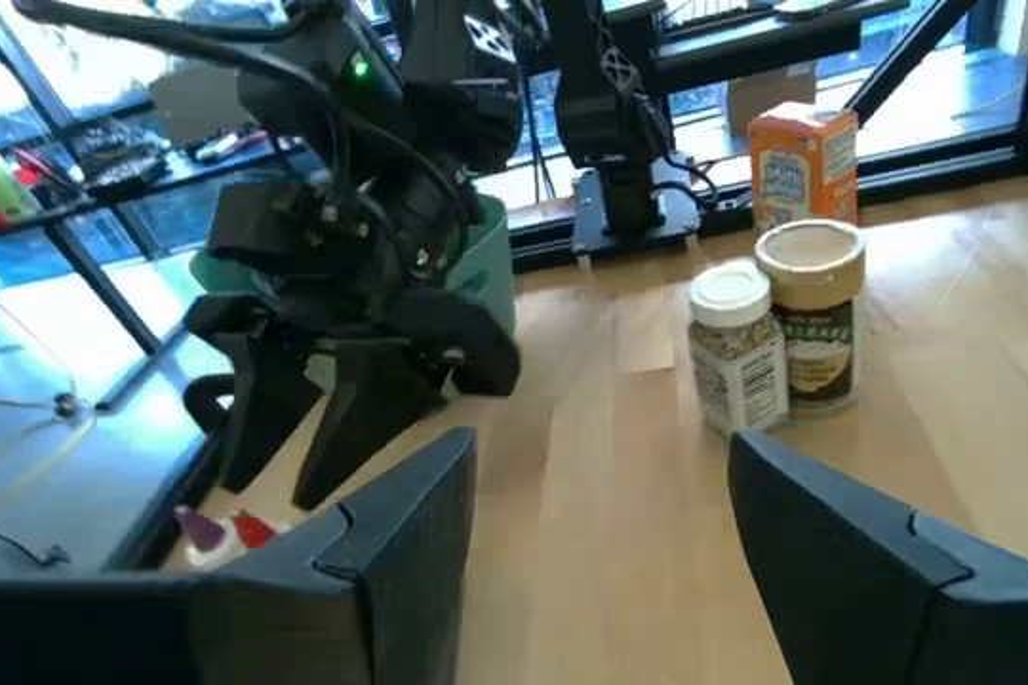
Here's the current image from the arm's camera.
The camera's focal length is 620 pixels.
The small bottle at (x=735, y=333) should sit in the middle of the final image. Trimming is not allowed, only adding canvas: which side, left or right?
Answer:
Right
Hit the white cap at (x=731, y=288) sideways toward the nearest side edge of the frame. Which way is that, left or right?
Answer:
Right
